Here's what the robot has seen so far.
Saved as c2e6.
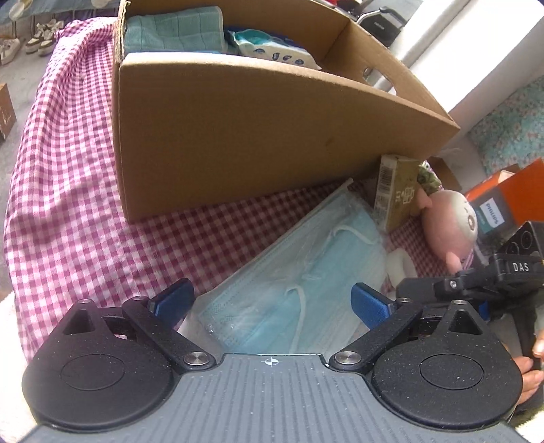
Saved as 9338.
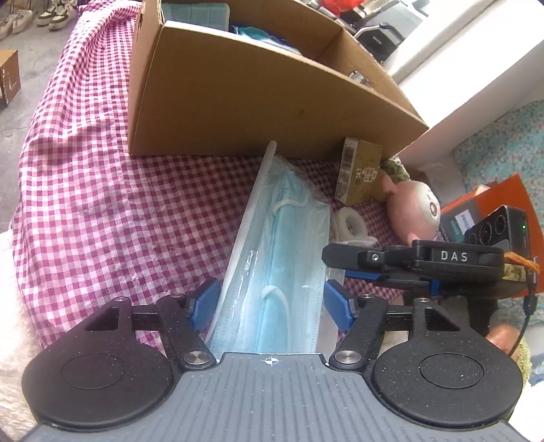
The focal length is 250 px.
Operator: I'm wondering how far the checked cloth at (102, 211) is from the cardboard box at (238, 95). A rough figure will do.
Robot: ~13 cm
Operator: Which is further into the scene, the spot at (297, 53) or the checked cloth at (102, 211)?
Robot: the spot at (297, 53)
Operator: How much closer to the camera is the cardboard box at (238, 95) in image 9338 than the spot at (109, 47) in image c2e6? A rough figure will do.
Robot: 5 cm
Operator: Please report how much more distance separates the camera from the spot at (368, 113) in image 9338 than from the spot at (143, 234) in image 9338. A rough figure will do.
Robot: ~8 cm
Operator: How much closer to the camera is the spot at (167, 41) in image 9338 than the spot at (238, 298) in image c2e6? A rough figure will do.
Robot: 5 cm
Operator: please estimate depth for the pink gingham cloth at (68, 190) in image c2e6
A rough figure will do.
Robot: ~13 cm
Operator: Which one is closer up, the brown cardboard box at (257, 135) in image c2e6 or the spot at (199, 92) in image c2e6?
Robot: the spot at (199, 92) in image c2e6
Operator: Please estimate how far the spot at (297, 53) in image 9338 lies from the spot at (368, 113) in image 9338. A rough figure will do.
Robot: ~19 cm
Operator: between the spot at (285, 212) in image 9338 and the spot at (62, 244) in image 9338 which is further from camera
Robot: the spot at (285, 212) in image 9338
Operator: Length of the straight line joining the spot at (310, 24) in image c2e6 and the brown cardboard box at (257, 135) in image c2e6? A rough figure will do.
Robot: ~35 cm
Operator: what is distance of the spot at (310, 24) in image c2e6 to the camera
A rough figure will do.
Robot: ~32 cm
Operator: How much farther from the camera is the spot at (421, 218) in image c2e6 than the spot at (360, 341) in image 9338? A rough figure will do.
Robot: 22 cm
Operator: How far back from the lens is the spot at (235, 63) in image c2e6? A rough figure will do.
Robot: ~8 cm
